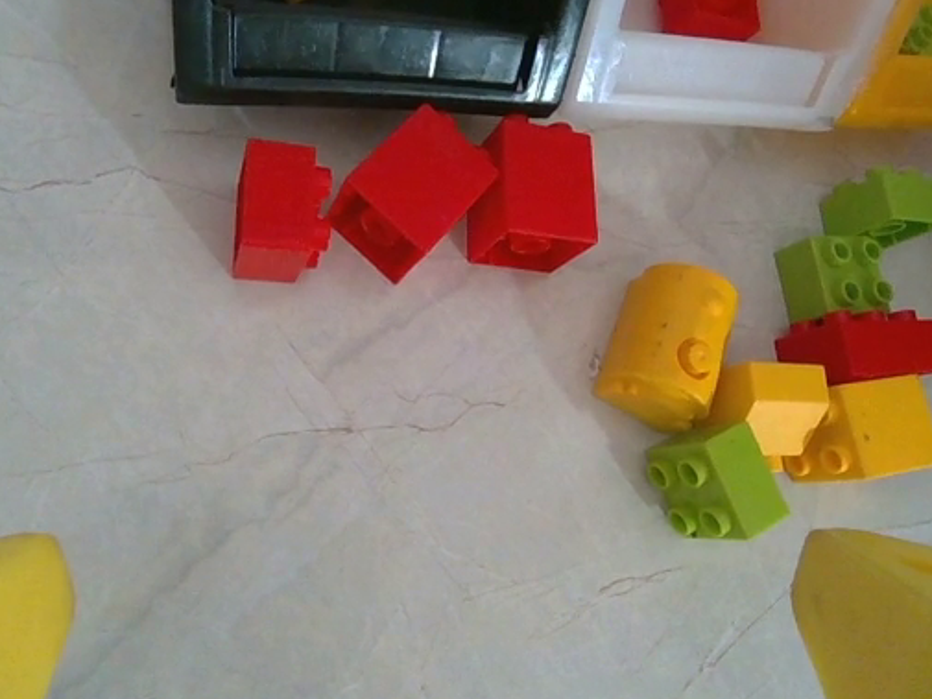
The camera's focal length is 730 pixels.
Please report the left/right offset of the lime green brick at (718, 480) from the gripper.
(A) 9 cm to the right
(B) 9 cm to the left
A
How far does the hand need to go straight ahead to be even with the yellow cylinder at (667, 342)?
(A) 24 cm
(B) 13 cm
B
gripper to the yellow cylinder at (667, 342): go left or go right?
(A) right
(B) left
A
How far in the gripper's pointing direction does the lime green brick at (718, 480) lie beyond the fingertips?
(A) 18 cm
(B) 10 cm
B
